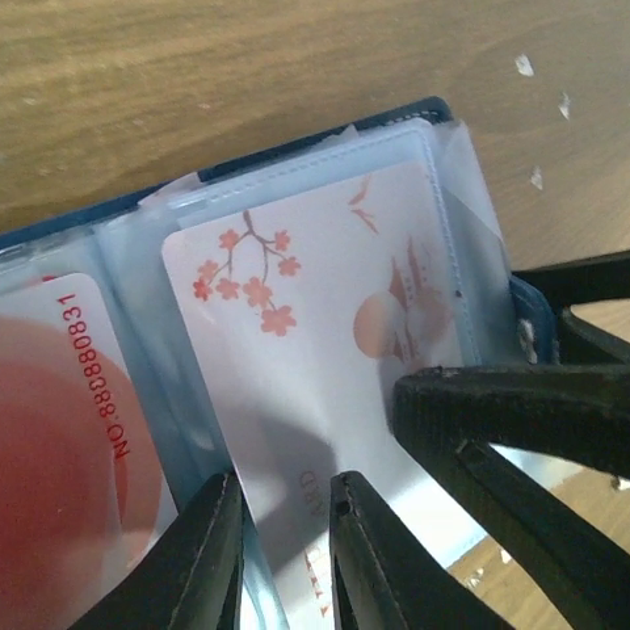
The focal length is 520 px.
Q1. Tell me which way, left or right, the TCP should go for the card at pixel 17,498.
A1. Left.

